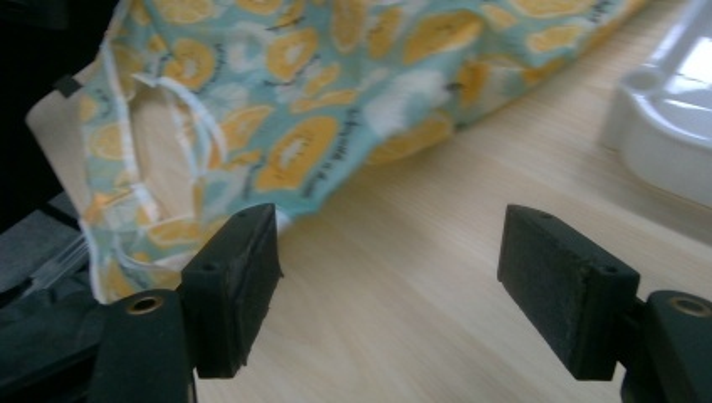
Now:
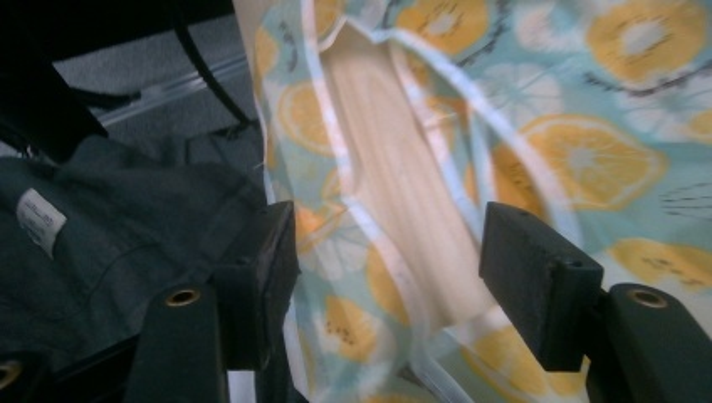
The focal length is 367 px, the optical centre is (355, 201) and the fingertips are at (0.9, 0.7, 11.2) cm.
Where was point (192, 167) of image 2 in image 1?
[57, 303]
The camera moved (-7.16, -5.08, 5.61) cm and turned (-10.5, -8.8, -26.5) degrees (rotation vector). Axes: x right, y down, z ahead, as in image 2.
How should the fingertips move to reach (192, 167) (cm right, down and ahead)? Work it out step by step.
Same point in image 1: (57, 303)
Lens distortion: small
With the camera's turn undone = (57, 303) rotated by (10.5, 8.8, 26.5) degrees = (142, 113)
Shift in y = 113 - 167 = -54 px
Pixels from centre = 113 - 201 = -88 px
Depth = (focal length * move down - pixels from centre * move ahead) / shift = (367 * (-5.08) - (-88) * 5.61) / (-54) = (-1864.36 - (-493.68)) / (-54) = -1370.68 / (-54) = 25.4 cm
Right of the camera = (x - centre x) * depth / focal length = (192 - 355) * 25.4 / 367 = -11.3 cm
Down from the camera = (y - centre y) * depth / focal length = (167 - 201) * 25.4 / 367 = -2.4 cm
From the fingertips = (right, down, depth) - fingertips = (-11.3, -2.4, 25.4) - (0.9, 0.7, 11.2) = (-12.2, -3.1, 14.2) cm
Between the fingers? no
